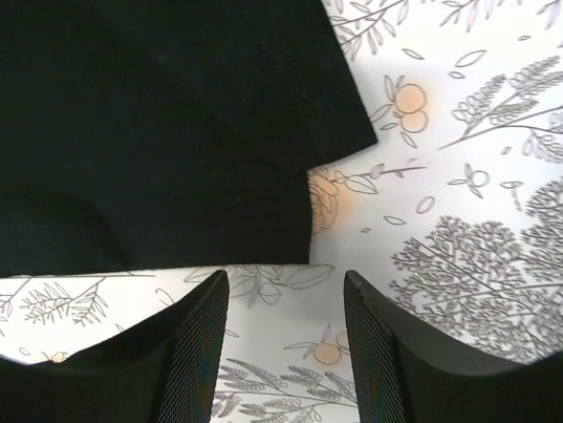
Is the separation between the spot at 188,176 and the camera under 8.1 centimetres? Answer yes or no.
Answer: No.
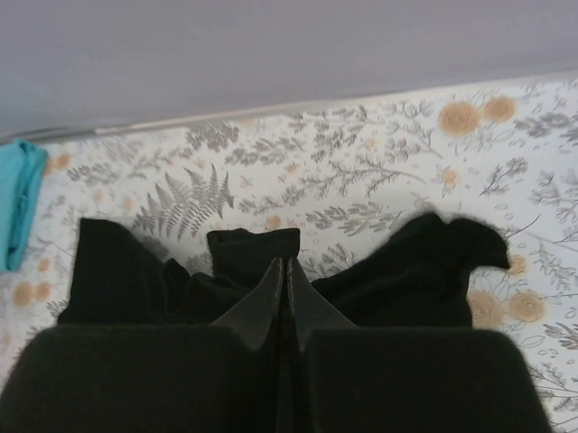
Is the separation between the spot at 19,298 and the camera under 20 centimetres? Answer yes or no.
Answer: No.
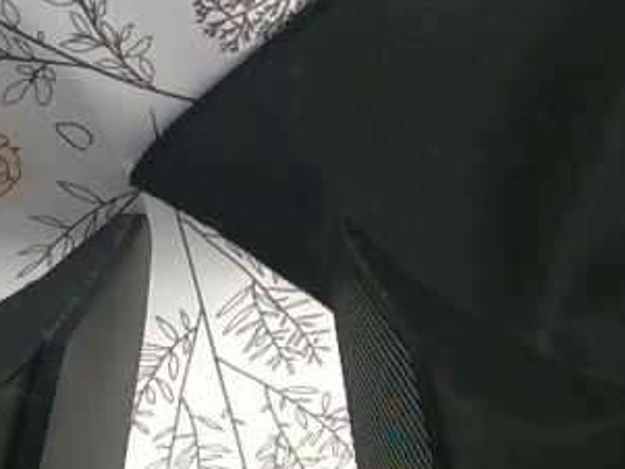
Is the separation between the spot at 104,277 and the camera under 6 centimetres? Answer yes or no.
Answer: No.
